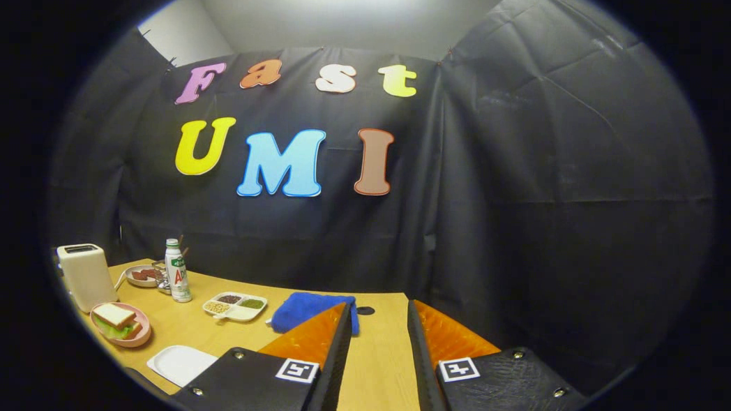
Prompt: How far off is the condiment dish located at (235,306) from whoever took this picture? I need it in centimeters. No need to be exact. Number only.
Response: 47

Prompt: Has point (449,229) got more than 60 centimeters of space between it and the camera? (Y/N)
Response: Y

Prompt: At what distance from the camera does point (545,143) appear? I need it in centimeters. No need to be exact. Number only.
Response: 50

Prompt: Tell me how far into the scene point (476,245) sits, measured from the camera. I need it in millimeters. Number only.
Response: 705

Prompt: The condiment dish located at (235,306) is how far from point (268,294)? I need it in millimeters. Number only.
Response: 155

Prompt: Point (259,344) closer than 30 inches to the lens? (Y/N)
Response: Y

